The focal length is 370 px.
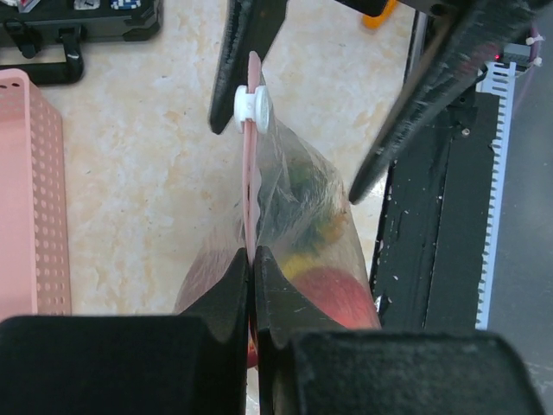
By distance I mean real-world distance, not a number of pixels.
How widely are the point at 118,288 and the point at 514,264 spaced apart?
0.45 metres

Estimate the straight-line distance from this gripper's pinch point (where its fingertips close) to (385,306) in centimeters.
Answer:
31.8

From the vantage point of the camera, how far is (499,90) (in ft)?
1.56

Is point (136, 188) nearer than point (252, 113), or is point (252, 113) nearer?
point (252, 113)

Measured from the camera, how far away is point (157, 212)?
0.44m

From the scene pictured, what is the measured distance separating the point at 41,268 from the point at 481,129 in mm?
521

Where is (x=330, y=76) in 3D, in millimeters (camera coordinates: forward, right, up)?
(482, 68, 168)

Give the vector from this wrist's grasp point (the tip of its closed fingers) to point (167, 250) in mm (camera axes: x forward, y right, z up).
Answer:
(286, -121, -31)

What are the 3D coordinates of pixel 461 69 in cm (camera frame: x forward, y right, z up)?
(11.5, 5.6, 4.2)

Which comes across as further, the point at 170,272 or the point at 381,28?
the point at 381,28

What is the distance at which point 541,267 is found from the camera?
435 mm

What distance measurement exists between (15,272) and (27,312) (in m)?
0.05

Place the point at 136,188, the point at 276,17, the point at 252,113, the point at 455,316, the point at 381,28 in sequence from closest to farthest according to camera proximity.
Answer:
the point at 252,113 → the point at 276,17 → the point at 455,316 → the point at 136,188 → the point at 381,28

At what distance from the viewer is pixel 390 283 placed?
16.90 inches

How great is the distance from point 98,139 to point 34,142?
8.3cm

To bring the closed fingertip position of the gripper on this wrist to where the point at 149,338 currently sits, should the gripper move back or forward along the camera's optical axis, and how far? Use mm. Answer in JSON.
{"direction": "back", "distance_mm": 117}

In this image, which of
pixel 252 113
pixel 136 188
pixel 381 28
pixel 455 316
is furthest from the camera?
pixel 381 28

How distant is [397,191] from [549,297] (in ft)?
0.66

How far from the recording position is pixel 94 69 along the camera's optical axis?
480 mm

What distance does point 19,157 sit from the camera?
0.45 meters

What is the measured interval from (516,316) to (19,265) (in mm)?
575

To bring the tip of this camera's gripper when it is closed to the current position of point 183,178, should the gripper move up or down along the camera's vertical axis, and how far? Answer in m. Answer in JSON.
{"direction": "up", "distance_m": 0.055}

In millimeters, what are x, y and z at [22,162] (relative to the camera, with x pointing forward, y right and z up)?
(452, -323, 56)

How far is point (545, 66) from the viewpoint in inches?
19.09

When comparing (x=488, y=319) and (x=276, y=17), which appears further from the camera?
(x=488, y=319)

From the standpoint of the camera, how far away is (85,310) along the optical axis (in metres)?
0.42

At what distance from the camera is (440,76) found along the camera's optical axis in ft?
0.38
